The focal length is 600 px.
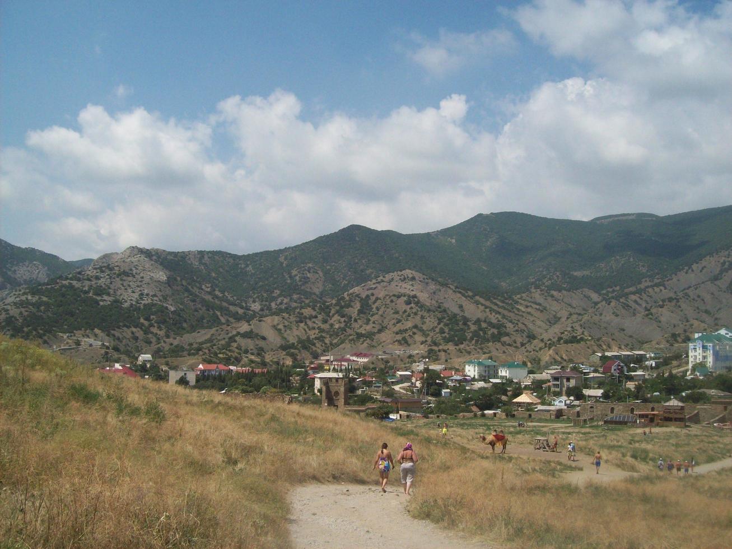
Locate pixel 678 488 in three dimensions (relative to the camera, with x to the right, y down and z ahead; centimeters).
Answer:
(949, 650, 1817)

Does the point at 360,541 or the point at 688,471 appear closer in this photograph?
the point at 360,541

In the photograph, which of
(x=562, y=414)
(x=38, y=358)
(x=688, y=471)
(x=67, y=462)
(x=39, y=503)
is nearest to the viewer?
(x=39, y=503)

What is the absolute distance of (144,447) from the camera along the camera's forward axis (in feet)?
34.0

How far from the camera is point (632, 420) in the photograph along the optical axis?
49.7 metres

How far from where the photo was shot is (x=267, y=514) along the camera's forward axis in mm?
8648

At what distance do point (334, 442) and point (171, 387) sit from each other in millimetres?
7713

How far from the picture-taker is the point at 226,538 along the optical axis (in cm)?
616

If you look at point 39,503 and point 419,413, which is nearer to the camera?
point 39,503

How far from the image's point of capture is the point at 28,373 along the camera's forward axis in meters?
13.5

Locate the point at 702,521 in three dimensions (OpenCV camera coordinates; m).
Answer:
(7.52, 5.52, 13.41)

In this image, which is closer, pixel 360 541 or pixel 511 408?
pixel 360 541

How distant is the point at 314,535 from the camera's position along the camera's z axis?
855cm

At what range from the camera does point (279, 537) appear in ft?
25.1

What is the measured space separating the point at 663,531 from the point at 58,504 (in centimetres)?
1064

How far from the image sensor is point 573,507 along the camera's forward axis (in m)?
13.4

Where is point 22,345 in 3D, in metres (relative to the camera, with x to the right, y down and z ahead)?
(-8.98, 1.85, 15.63)

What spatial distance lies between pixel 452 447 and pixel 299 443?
9029 millimetres

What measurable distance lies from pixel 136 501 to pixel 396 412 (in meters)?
50.8

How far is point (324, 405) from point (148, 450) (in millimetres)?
29322

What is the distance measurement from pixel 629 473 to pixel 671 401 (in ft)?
110

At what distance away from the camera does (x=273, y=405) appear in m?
24.3

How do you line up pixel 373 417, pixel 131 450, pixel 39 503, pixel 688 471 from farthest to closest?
pixel 373 417, pixel 688 471, pixel 131 450, pixel 39 503
